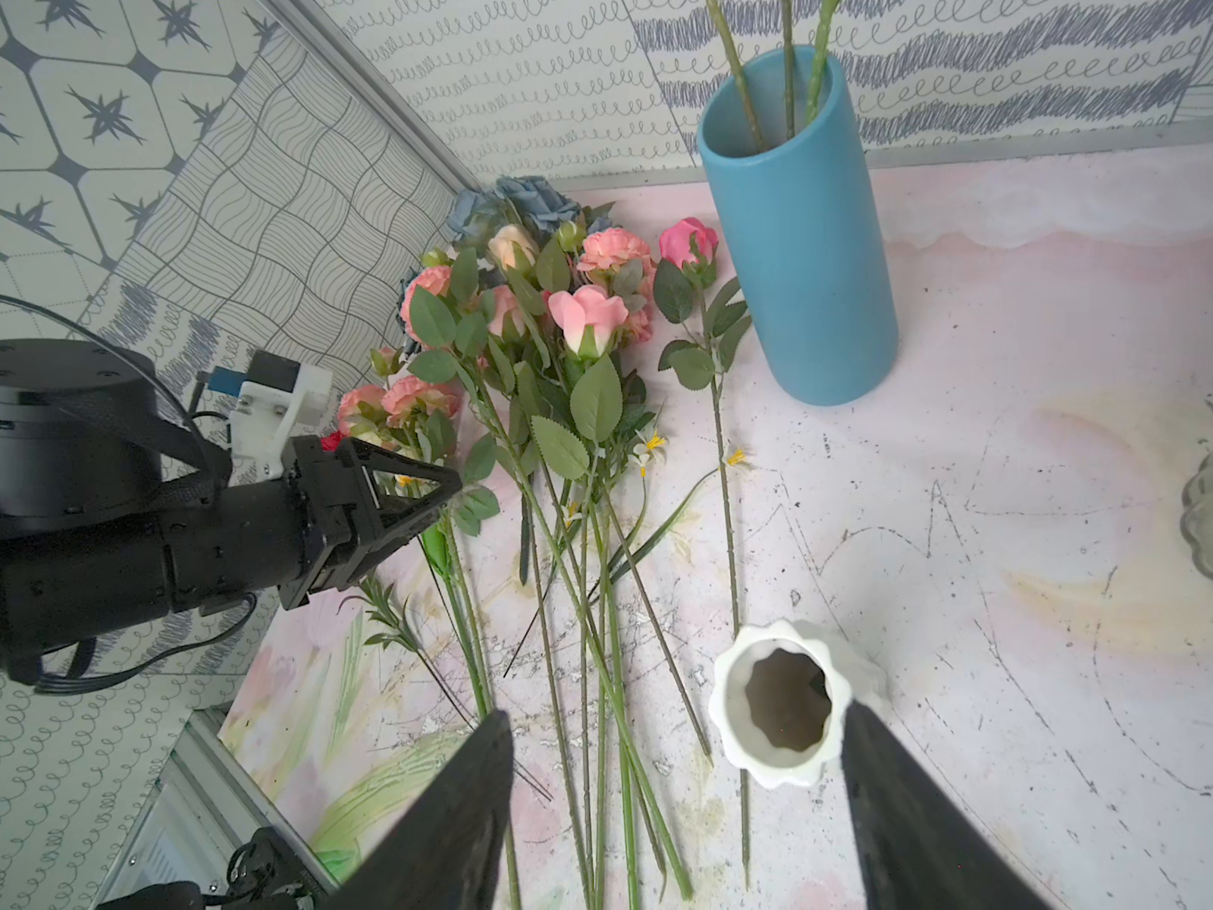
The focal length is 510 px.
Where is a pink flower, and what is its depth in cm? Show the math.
Pixel: (584, 308)
Endpoints: (562, 332), (622, 300)
Apparent size = √((622 - 562)² + (332 - 300)²) = 68 px
True size ≈ 5.5 cm
Distance = focal length · true size / apparent size = 510 · 5.5 / 68 = 41.2 cm
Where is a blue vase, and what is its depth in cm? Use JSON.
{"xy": [791, 194], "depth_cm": 24.0}
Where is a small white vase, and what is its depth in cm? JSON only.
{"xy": [771, 699], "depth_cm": 19.7}
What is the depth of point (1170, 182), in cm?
35.6
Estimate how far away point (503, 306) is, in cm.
48.7
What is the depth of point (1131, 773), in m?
0.264
